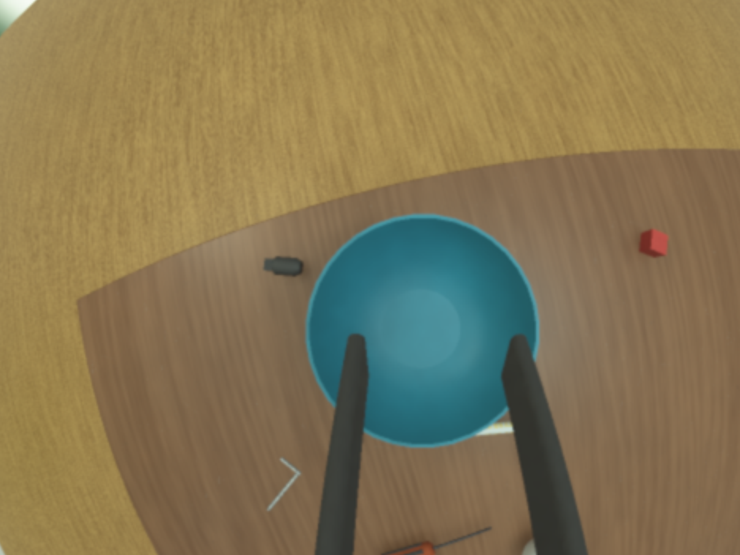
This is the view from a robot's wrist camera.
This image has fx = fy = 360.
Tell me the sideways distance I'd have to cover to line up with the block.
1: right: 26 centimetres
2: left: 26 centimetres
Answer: 1
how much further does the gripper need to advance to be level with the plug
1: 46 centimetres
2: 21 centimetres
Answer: 2
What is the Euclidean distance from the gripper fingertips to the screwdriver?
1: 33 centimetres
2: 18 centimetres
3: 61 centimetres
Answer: 1
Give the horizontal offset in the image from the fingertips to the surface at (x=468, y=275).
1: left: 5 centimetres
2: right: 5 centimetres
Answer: 2
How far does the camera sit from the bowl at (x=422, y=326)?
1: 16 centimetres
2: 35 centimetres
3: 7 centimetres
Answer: 2
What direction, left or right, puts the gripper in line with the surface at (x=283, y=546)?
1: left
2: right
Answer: 1
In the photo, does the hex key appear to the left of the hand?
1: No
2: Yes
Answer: 2
